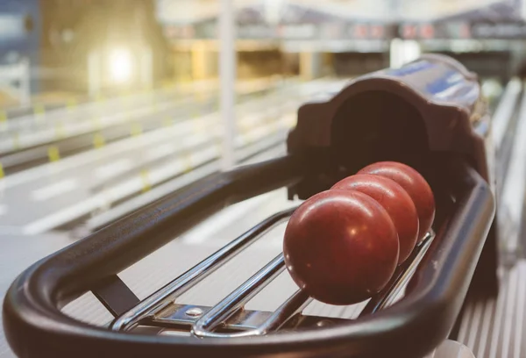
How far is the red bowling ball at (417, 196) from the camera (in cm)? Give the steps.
Edges: (367, 165), (427, 231)
True span ≈ 25.9 cm
Span in pixels = √((427 − 367)² + (231 − 165)²) = 89 px
Focal length ≈ 740 px
Distance = focal length × true span ÷ span in pixels = 740 × 25.9 ÷ 89 = 215.3 cm
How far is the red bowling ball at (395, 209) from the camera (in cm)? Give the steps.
Edges: (340, 180), (408, 257)
True span ≈ 25.5 cm
Span in pixels = √((408 − 340)² + (257 − 180)²) = 103 px
Distance = focal length × true span ÷ span in pixels = 740 × 25.5 ÷ 103 = 183.2 cm
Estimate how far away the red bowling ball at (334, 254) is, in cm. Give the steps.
Edges: (282, 246), (399, 246)
True span ≈ 24.2 cm
Span in pixels = 399 − 282 = 117 px
Distance = focal length × true span ÷ span in pixels = 740 × 24.2 ÷ 117 = 153.1 cm
